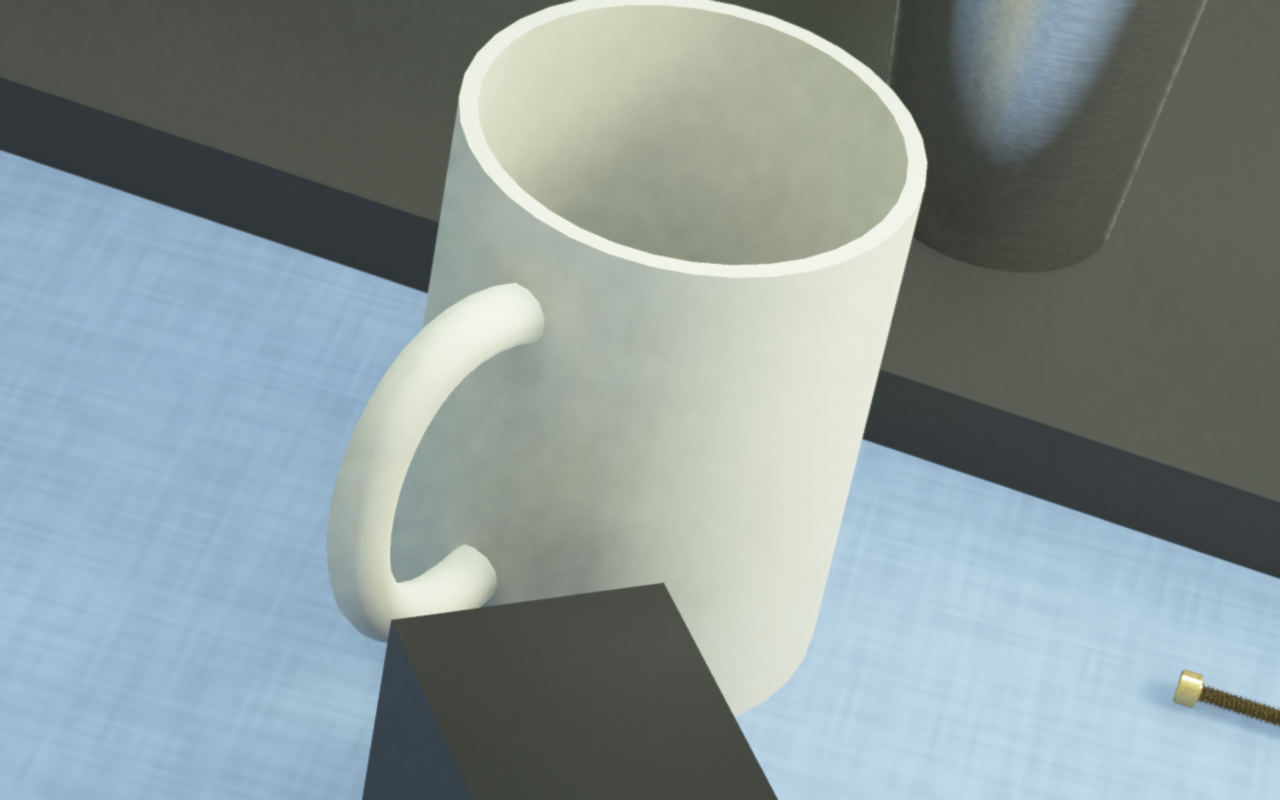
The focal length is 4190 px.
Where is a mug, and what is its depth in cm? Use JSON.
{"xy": [634, 353], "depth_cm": 65.1}
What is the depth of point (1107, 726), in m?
0.72
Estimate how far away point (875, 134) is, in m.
0.69
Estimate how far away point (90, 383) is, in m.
0.75
